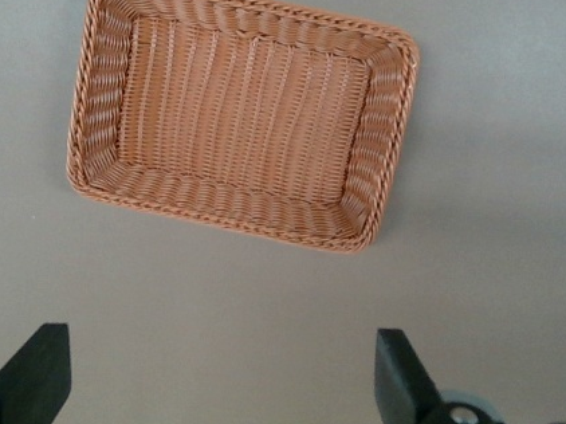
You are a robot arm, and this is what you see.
Query: Homework: in the wrist camera image, how far above or below the gripper axis is the brown basket at (91, 121)? Reply in plain English.
Result: Target offset 2.7 inches up.
Query: Gripper needs to go left or right to reach the brown basket at (91, 121)? Reply in plain English.
Result: Left.
Query: Tell me the distance between the camera and the brown basket at (91, 121). Reply in plain English.
Result: It's about 22.3 inches away.
